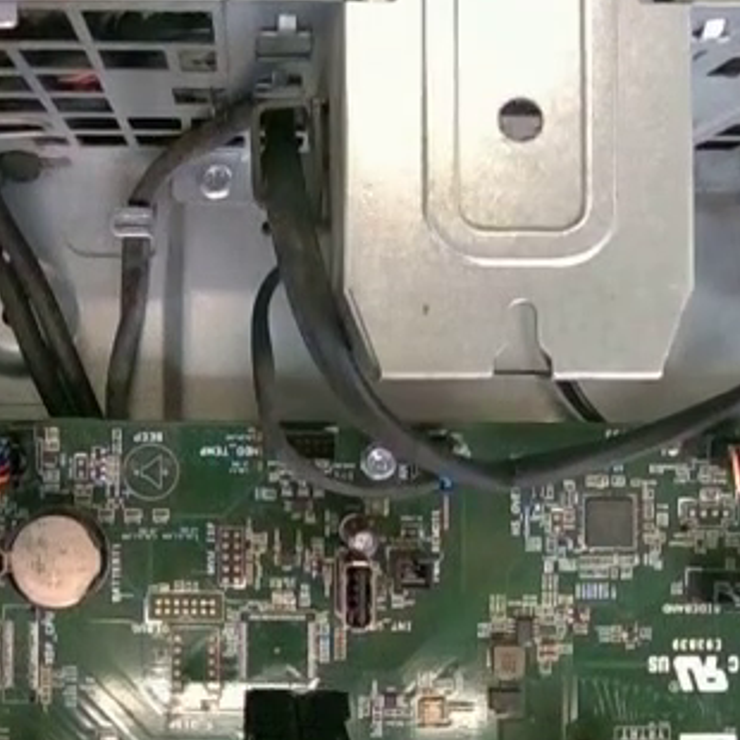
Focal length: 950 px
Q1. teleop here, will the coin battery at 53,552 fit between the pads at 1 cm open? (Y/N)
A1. N.

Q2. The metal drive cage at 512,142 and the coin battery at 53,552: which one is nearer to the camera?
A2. The metal drive cage.

